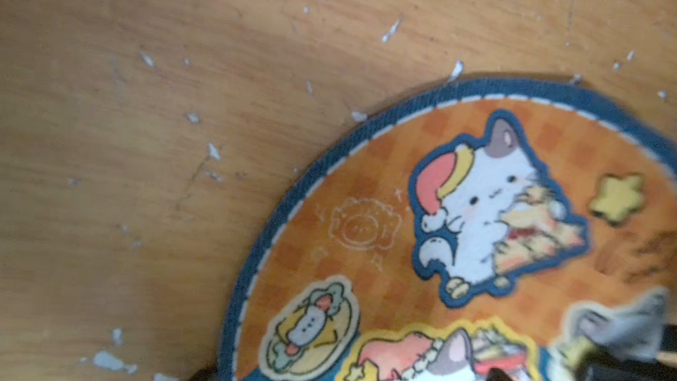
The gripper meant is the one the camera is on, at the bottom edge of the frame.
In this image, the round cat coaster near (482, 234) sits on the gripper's right.
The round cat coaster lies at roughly 11 centimeters from the camera.
